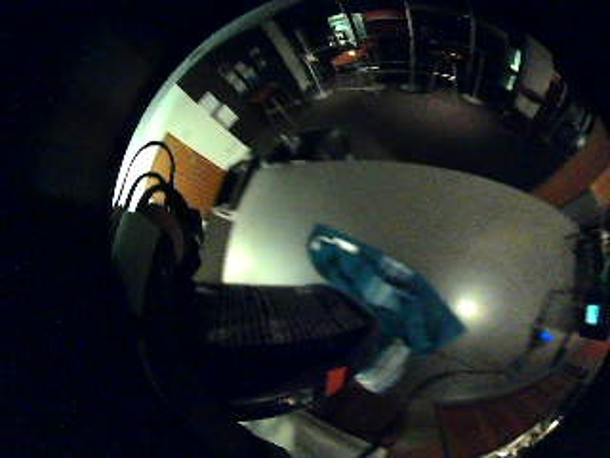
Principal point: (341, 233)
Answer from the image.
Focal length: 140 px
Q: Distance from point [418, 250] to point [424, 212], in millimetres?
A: roughly 93 millimetres
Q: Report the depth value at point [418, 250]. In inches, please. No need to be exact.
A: The depth is 12 inches.
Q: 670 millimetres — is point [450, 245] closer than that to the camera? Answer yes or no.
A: Yes
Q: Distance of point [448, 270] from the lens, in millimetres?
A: It's roughly 267 millimetres from the lens.
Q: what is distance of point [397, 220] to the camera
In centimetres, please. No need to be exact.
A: About 34 centimetres.
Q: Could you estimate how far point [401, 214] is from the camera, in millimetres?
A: I'd say 335 millimetres.
